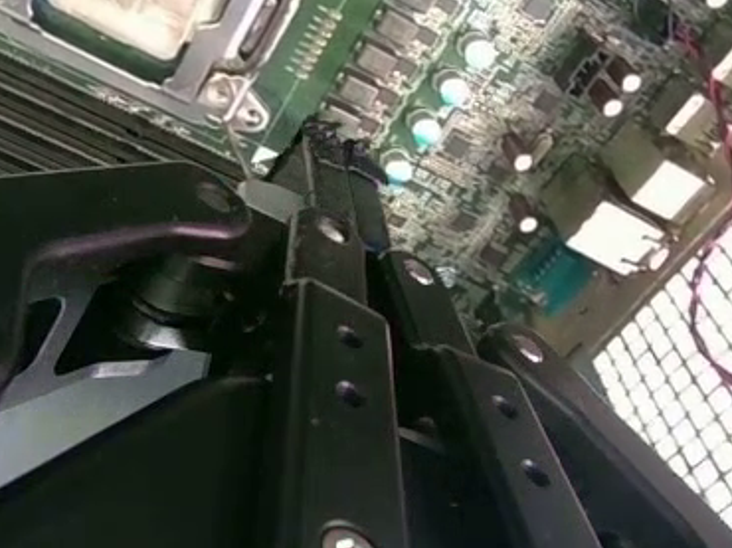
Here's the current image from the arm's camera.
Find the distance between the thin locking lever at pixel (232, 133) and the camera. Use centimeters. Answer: Its depth is about 22.8 cm.
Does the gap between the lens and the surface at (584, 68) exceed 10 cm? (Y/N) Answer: Y
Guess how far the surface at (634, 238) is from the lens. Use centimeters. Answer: 22.6 cm.
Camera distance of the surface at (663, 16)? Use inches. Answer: 8.1 in from the camera.
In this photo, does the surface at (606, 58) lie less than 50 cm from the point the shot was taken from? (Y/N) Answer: Y
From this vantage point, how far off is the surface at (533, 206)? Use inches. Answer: Approximately 9.7 in.
